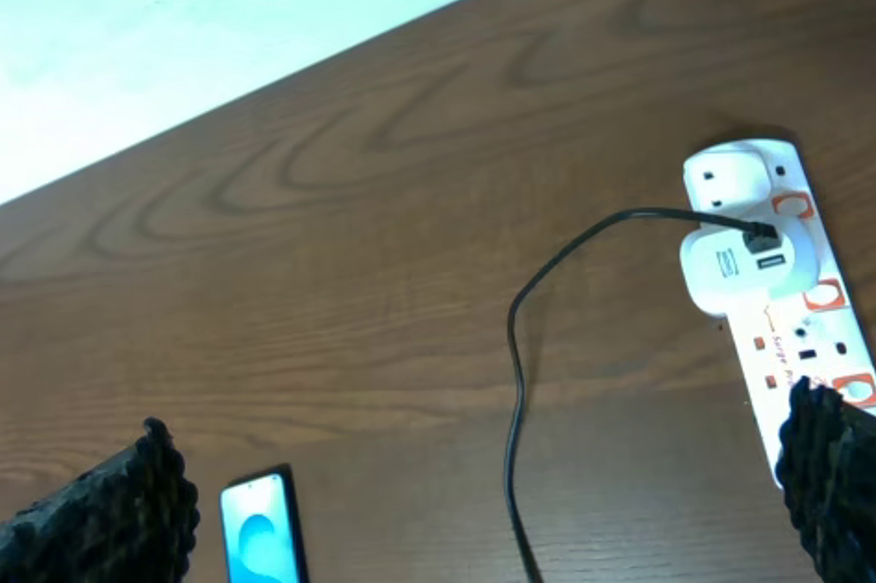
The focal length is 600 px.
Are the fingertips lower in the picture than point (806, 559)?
no

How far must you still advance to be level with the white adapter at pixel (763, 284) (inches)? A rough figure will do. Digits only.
8

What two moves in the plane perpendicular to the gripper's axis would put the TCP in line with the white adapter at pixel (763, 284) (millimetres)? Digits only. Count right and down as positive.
159, 80

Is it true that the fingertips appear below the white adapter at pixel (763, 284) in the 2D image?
yes

